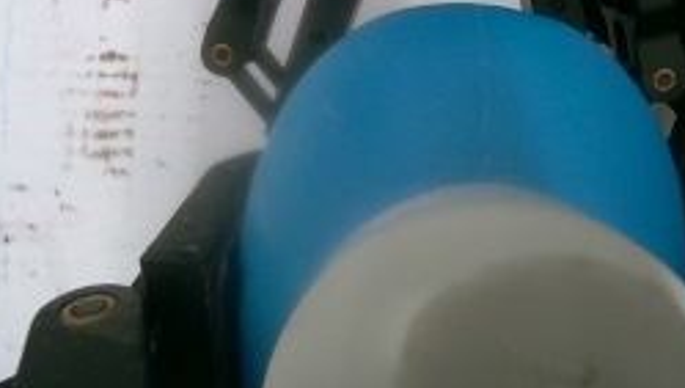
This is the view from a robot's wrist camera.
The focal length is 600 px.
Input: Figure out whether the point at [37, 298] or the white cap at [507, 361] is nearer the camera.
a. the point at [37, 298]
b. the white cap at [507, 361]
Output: b
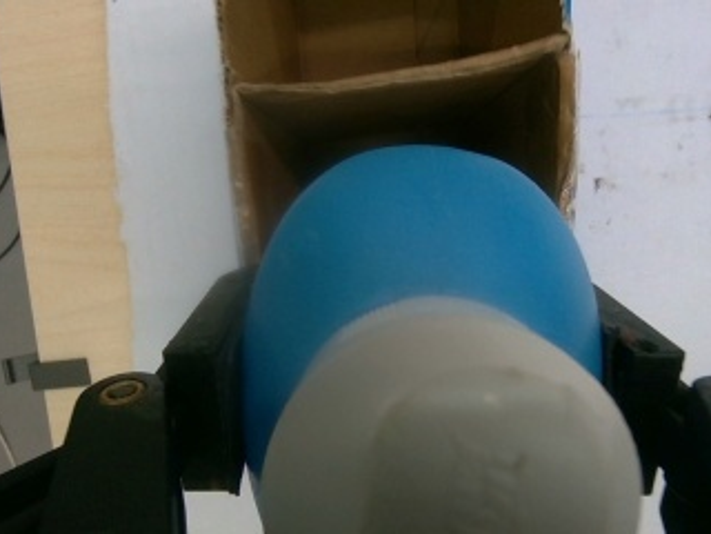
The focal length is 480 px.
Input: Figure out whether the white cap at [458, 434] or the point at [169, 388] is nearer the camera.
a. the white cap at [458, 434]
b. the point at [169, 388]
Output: a
